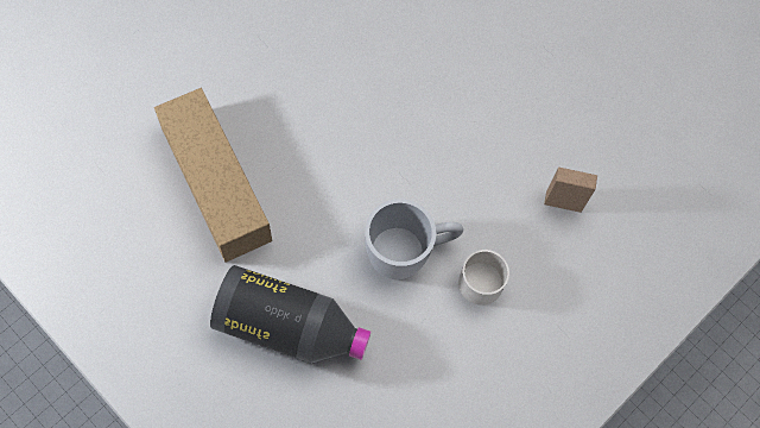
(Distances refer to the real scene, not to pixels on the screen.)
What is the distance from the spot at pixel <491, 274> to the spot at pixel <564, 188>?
about 12 cm
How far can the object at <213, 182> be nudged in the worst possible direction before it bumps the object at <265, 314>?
about 2 cm
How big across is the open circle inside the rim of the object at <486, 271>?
about 4 cm
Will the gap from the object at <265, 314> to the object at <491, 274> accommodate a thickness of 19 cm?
no
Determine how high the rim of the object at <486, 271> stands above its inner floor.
about 4 cm
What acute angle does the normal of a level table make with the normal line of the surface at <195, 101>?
about 0 deg
